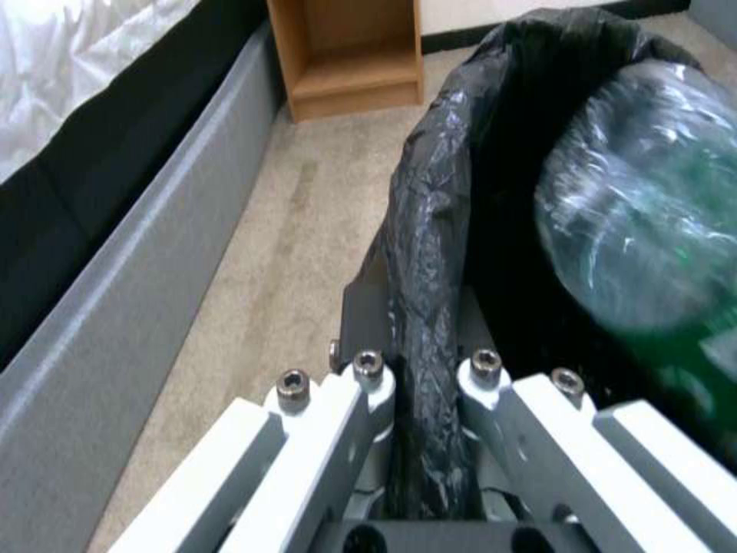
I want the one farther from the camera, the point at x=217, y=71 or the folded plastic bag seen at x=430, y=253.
point at x=217, y=71
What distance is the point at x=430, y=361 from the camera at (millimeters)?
90
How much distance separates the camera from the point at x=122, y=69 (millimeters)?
553
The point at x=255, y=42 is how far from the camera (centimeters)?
105.3
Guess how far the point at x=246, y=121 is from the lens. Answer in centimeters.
92.6
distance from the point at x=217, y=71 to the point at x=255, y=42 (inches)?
8.3
